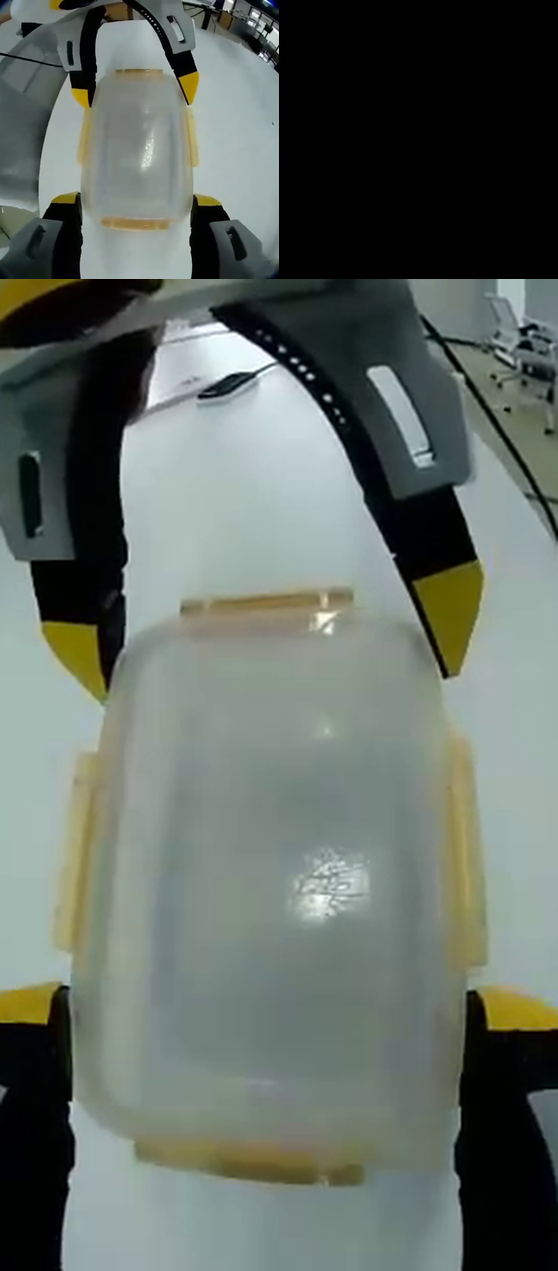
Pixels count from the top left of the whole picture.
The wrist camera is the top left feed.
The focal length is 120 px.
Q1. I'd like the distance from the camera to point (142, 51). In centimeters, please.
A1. 26.0 cm

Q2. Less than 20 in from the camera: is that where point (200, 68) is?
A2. Yes

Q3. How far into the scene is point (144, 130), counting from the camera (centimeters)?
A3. 17.2 cm

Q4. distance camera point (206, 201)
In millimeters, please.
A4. 85 mm

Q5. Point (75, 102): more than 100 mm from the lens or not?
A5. Yes

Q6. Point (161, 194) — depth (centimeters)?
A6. 14.4 cm

